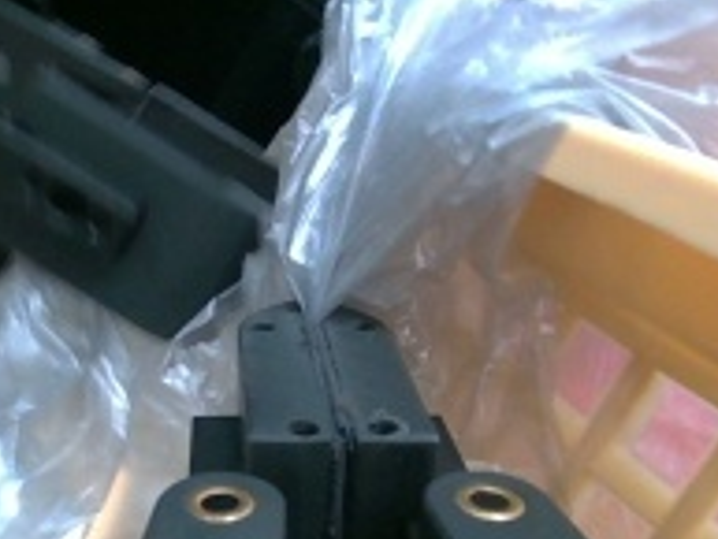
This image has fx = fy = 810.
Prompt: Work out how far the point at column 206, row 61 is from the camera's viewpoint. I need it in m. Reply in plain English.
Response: The distance from the camera to the point at column 206, row 61 is 1.343 meters.

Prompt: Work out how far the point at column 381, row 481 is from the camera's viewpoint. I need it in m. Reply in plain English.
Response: The distance from the camera to the point at column 381, row 481 is 0.074 meters.

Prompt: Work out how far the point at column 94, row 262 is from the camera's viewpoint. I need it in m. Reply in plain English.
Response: The distance from the camera to the point at column 94, row 262 is 0.107 meters.

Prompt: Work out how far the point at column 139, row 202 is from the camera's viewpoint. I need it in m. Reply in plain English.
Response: The distance from the camera to the point at column 139, row 202 is 0.107 meters.

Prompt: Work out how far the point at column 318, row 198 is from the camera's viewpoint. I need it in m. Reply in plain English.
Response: The distance from the camera to the point at column 318, row 198 is 0.101 meters.

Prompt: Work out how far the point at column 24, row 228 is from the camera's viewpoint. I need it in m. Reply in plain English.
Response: The distance from the camera to the point at column 24, row 228 is 0.105 meters.

